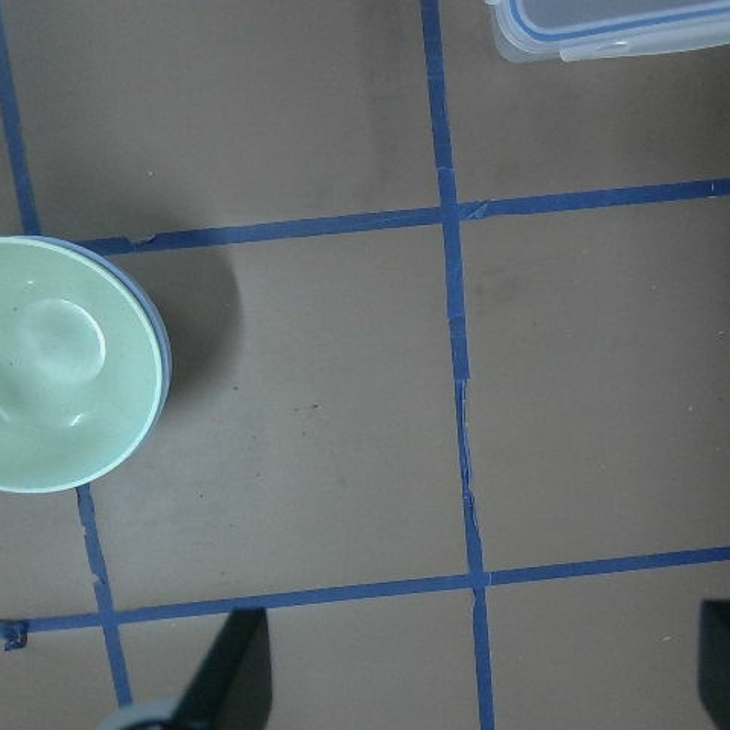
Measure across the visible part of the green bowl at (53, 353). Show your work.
Physical size ≈ 13.5 cm
Edges: (53, 239), (53, 490)
Size in pixels = 490 − 239 = 251 px
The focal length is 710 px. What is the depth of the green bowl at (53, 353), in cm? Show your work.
Depth = focal length × physical size ÷ size in pixels = 710 × 13.5 ÷ 251 = 38.2 cm
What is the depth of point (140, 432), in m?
0.384
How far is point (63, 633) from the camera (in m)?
0.468
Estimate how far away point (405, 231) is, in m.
0.422
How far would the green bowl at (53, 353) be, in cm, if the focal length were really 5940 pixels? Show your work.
Depth = focal length × physical size ÷ size in pixels = 5940 × 13.5 ÷ 251 = 319.5 cm
